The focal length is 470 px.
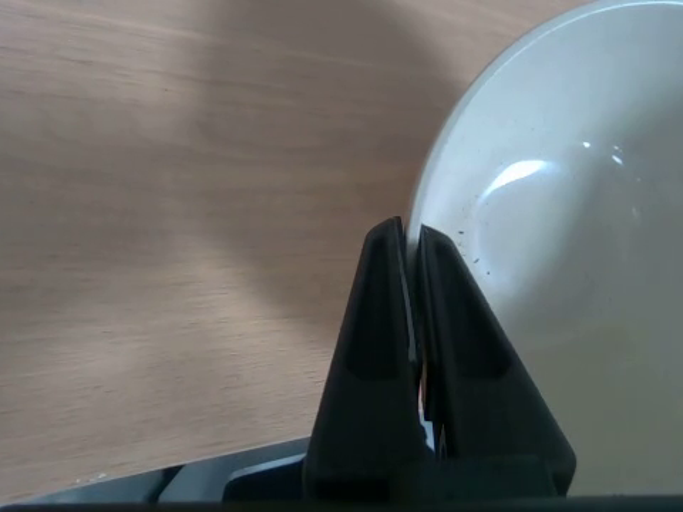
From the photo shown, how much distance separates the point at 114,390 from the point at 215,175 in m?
0.077

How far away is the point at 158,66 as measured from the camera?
0.168 meters

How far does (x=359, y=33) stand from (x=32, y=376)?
0.180 m

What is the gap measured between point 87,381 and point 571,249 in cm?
17.5

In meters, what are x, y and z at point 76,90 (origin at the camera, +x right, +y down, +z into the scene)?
(-0.086, -0.054, 0.155)

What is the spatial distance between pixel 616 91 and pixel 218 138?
0.140m

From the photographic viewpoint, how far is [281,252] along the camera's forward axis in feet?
0.559

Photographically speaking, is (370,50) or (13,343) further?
(370,50)

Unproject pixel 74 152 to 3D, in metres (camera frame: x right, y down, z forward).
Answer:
(-0.084, -0.033, 0.151)

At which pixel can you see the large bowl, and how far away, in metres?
(633, 270), 0.174 metres

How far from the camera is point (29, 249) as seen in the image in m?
0.140

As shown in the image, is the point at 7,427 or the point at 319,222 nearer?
the point at 7,427

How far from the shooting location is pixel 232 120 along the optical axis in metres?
0.174

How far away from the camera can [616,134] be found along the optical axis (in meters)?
0.163

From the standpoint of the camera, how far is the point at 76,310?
141 millimetres

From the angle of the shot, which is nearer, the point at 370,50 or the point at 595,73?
the point at 595,73

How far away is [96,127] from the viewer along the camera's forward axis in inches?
6.09

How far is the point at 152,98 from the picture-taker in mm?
164
